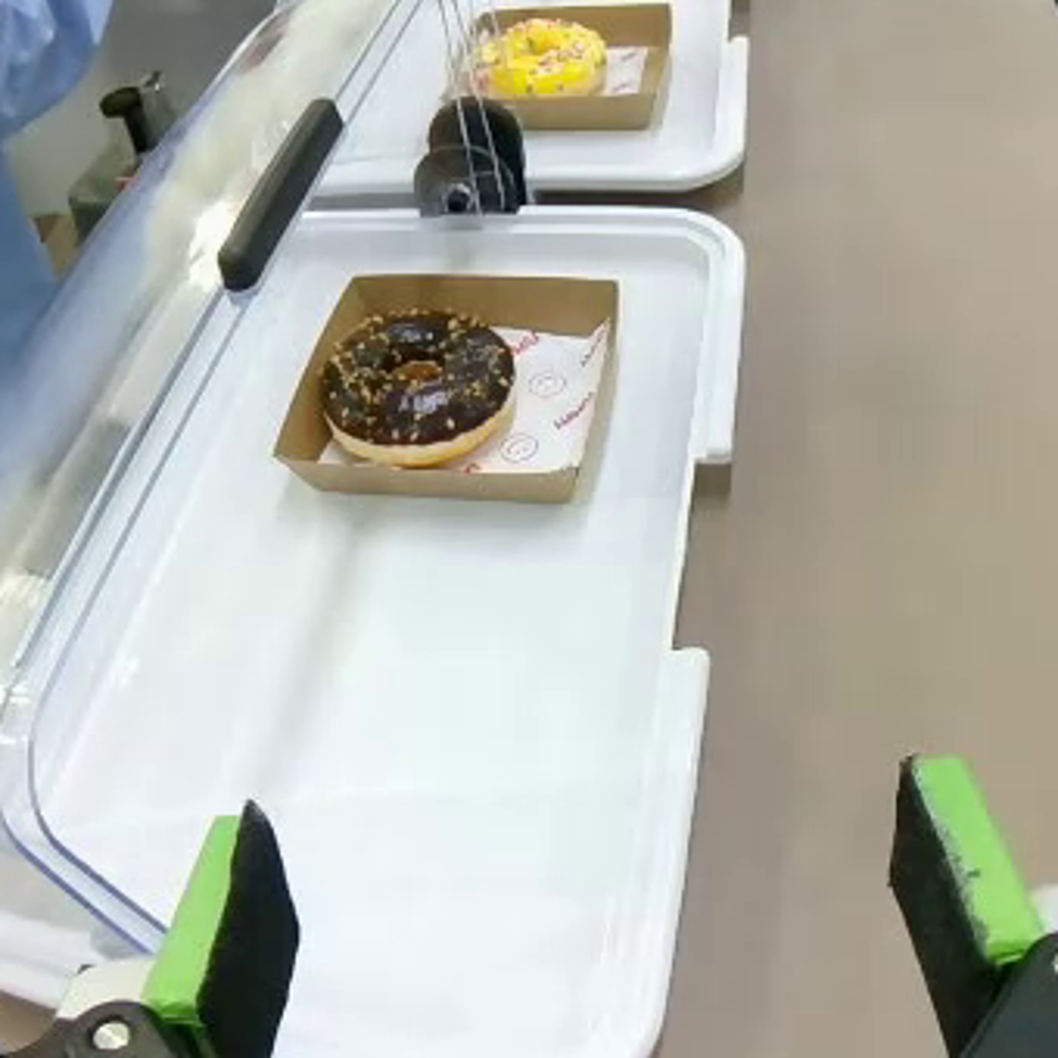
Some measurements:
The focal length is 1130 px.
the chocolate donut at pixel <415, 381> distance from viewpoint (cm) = 53
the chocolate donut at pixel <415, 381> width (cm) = 9
